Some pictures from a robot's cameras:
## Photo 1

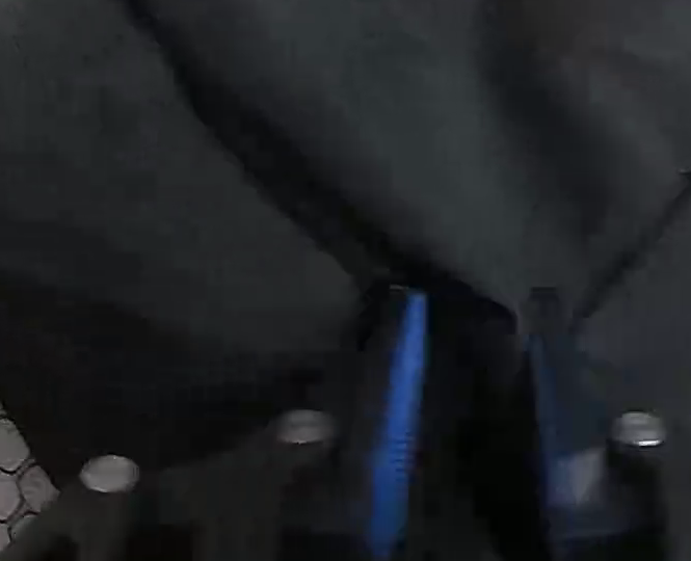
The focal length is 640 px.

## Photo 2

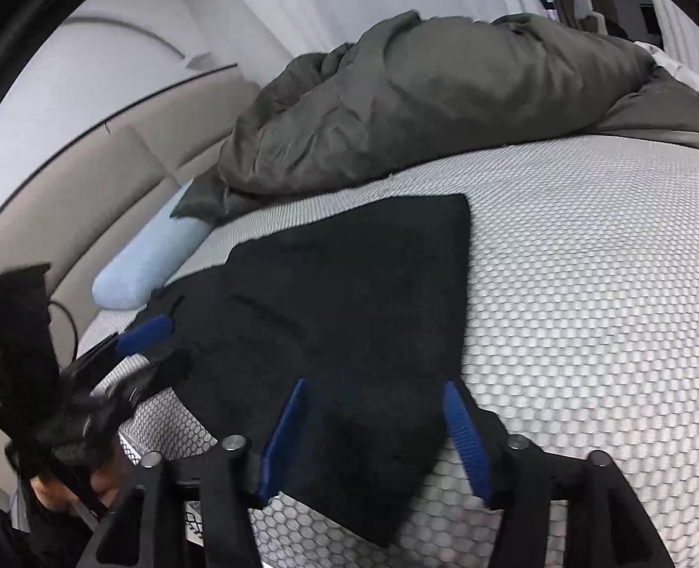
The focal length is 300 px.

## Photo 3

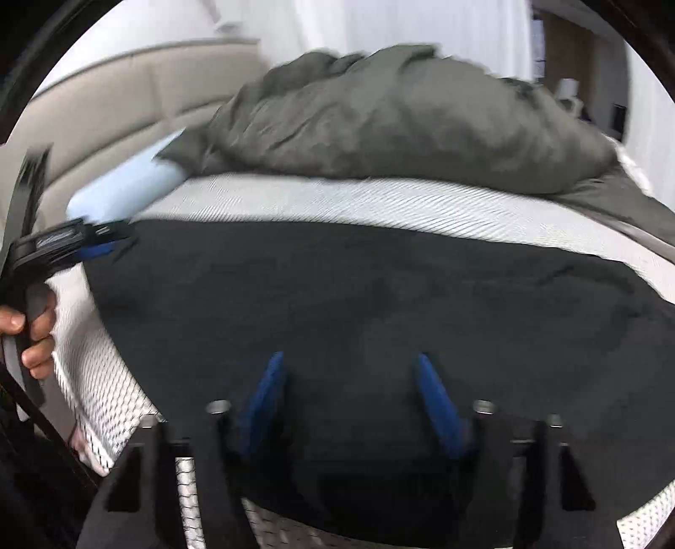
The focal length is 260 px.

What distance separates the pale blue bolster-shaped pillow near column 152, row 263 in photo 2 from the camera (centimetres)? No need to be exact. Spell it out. Seventy-four centimetres
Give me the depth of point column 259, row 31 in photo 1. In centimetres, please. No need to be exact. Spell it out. Fourteen centimetres
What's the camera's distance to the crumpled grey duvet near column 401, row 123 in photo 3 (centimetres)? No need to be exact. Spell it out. Forty-one centimetres
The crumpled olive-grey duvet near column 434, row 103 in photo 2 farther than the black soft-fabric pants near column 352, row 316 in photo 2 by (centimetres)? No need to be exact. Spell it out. Twenty centimetres
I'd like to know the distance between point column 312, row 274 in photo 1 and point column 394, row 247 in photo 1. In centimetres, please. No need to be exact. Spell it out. Two centimetres
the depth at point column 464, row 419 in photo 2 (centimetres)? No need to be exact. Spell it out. Nine centimetres
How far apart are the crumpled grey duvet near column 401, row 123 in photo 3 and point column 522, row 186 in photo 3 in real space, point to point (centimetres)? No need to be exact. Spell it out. Twenty-seven centimetres
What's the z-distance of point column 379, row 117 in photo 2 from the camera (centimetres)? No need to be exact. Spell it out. Fifty centimetres
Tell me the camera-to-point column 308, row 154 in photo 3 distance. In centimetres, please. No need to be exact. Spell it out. Fifty-one centimetres
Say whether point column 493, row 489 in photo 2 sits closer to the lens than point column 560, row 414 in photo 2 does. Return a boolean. True
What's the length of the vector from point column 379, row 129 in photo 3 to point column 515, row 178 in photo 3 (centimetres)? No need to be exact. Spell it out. Twenty-eight centimetres
